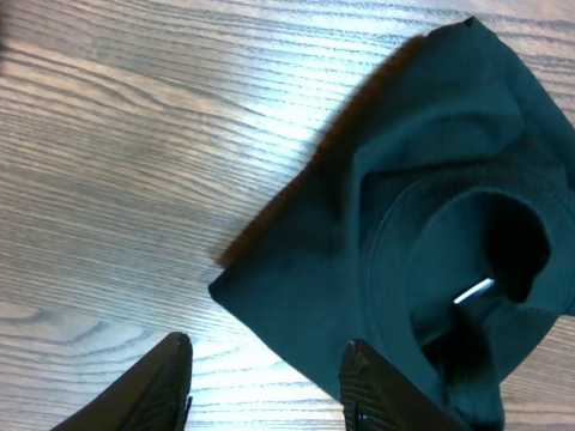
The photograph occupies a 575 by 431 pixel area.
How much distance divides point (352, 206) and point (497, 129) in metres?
0.102

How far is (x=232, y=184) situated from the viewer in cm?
24.5

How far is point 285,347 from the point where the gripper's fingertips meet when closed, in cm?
15.2

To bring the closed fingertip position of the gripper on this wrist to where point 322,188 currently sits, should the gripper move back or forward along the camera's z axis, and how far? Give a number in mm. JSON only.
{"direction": "forward", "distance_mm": 141}

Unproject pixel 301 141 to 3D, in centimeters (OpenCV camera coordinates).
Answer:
(0.8, -4.6, 24.5)

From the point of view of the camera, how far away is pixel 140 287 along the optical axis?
0.830 ft

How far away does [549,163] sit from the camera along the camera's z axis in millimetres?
244

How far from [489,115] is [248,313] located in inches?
7.29

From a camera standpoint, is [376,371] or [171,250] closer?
[376,371]

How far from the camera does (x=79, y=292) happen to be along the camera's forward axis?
0.248 metres

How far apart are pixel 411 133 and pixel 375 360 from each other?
0.589 ft

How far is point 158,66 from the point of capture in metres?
0.222

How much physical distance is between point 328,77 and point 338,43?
20 millimetres

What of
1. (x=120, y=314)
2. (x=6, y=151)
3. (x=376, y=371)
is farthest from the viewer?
(x=120, y=314)

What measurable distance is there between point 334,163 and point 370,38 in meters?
0.078

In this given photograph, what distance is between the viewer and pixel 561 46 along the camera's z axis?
255 mm

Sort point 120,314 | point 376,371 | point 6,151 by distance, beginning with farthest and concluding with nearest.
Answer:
1. point 120,314
2. point 6,151
3. point 376,371

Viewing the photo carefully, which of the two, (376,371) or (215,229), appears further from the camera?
(215,229)

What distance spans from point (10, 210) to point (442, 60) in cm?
27.3

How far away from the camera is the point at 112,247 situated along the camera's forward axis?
24.4 centimetres

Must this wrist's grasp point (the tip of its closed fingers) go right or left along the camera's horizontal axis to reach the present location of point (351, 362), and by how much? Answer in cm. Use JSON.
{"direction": "right", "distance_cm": 2.0}

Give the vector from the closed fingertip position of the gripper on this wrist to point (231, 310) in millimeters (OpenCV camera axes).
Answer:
(-29, 24, 141)

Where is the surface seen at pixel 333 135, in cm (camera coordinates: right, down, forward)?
(2.9, -5.0, 24.7)

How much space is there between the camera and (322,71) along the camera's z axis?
237mm

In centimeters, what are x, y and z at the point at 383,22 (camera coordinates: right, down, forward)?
(5.8, -11.6, 23.5)

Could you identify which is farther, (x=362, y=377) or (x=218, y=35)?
(x=218, y=35)

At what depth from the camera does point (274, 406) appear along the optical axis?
29.0cm
